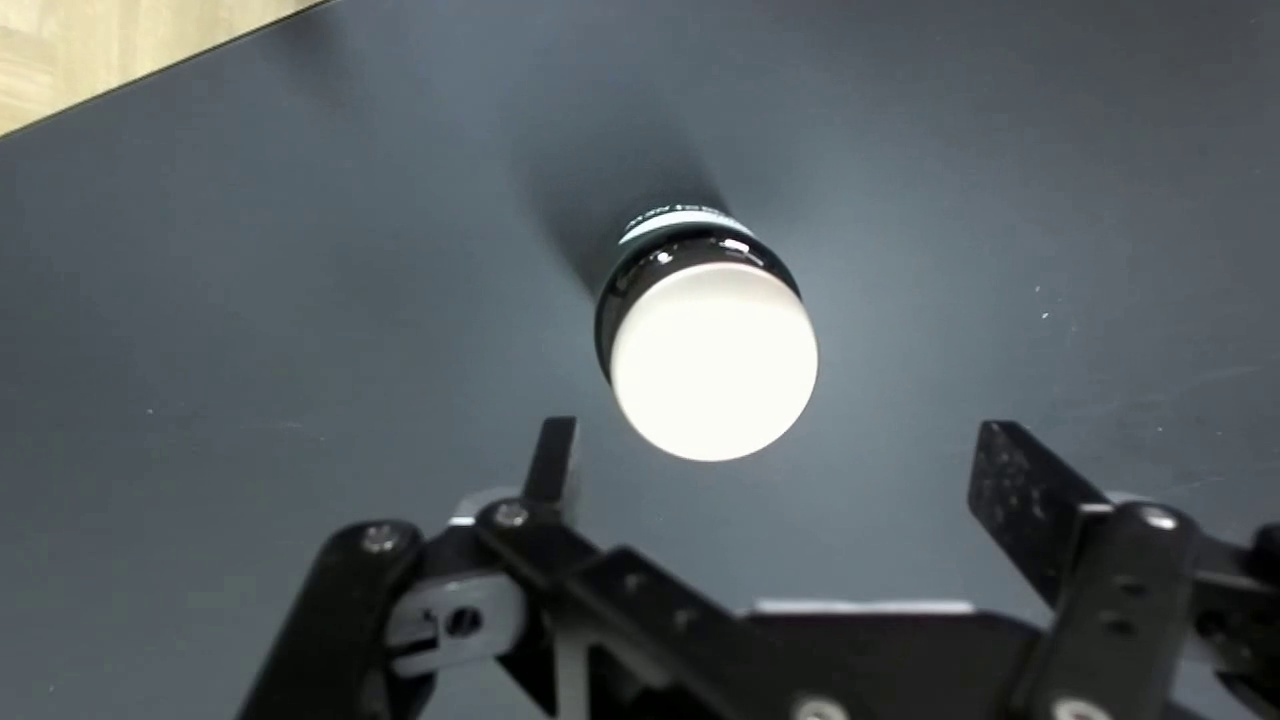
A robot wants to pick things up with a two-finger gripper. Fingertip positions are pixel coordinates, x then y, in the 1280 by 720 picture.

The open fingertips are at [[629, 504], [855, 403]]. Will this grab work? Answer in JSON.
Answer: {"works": false, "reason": "slips"}

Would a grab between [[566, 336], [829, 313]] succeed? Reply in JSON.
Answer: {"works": true}

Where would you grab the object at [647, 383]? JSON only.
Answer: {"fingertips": [[576, 376], [817, 269]]}

